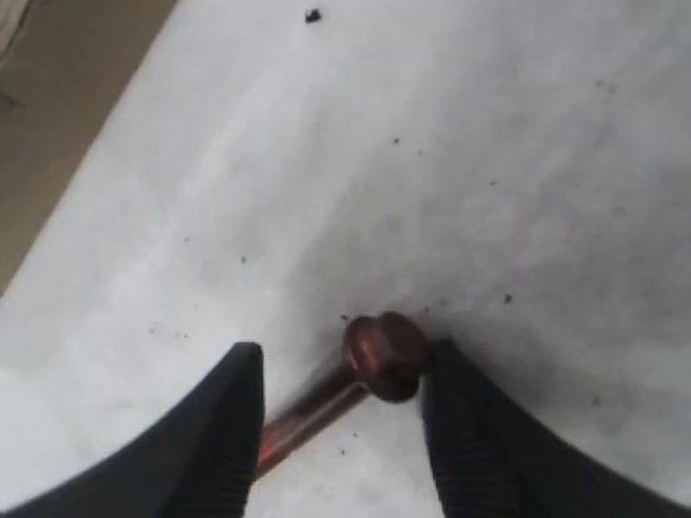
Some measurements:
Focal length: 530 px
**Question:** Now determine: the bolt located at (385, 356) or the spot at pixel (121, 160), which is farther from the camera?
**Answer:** The spot at pixel (121, 160).

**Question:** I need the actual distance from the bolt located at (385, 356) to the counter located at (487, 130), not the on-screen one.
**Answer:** Around 51 millimetres.

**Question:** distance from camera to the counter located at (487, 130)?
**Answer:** Around 108 millimetres.

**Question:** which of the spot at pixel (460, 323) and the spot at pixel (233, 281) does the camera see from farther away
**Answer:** The spot at pixel (233, 281).

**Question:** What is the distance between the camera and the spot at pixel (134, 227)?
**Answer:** Around 151 millimetres.

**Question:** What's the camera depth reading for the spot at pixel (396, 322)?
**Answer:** Around 120 millimetres.

